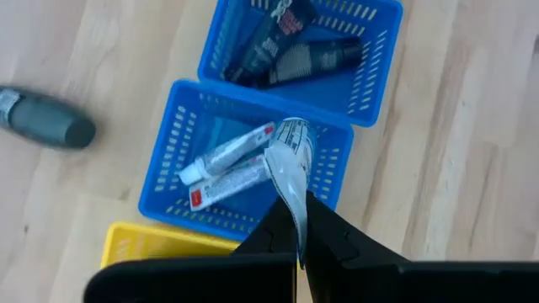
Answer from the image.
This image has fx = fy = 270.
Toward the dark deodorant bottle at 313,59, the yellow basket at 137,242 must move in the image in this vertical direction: up.
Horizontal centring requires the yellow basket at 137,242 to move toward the right.
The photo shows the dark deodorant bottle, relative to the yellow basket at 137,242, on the right.
